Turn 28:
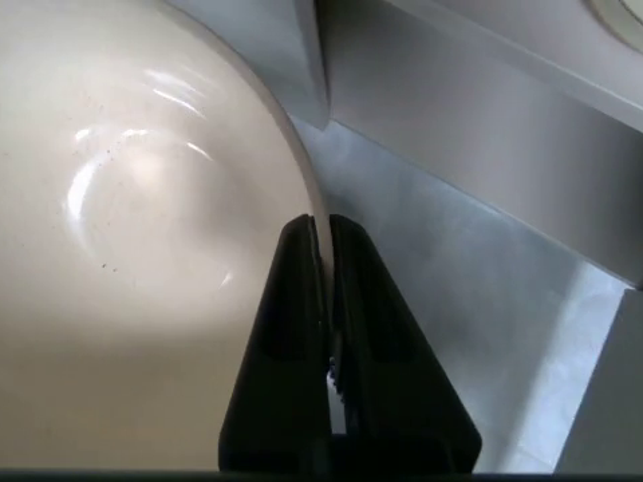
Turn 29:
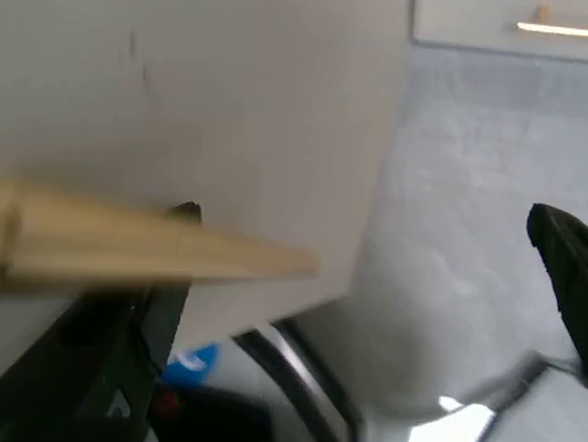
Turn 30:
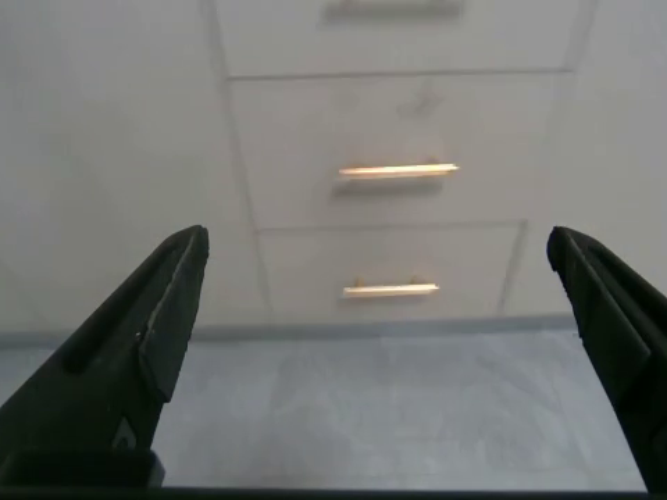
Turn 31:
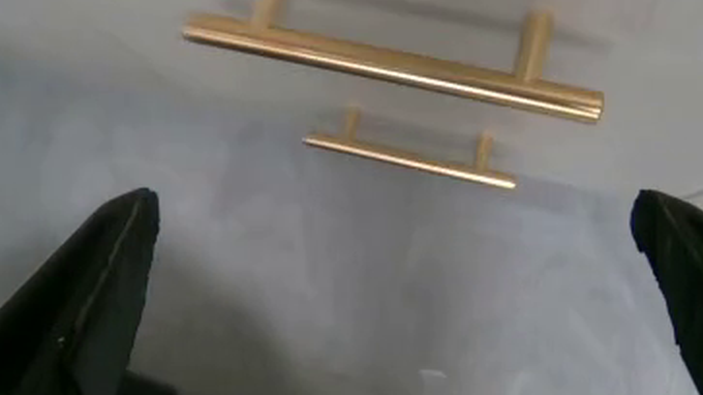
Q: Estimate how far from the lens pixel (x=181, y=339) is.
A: around 662 millimeters
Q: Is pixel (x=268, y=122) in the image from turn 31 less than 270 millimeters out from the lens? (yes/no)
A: no
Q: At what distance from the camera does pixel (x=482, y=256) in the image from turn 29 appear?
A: around 690 millimeters
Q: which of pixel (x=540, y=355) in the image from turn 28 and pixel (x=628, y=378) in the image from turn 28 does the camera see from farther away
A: pixel (x=540, y=355) in the image from turn 28
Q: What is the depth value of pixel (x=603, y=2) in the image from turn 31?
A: around 225 millimeters
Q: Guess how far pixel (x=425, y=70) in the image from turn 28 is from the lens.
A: around 480 millimeters
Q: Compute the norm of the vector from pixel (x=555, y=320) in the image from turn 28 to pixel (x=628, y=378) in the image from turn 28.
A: around 165 millimeters
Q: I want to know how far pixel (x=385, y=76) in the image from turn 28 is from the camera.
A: around 488 millimeters
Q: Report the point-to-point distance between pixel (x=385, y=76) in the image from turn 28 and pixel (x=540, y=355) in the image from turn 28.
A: around 427 millimeters
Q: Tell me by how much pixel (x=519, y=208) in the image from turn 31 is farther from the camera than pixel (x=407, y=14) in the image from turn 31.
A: around 353 millimeters
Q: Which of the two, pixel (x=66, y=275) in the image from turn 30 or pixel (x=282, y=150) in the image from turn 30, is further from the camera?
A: pixel (x=66, y=275) in the image from turn 30
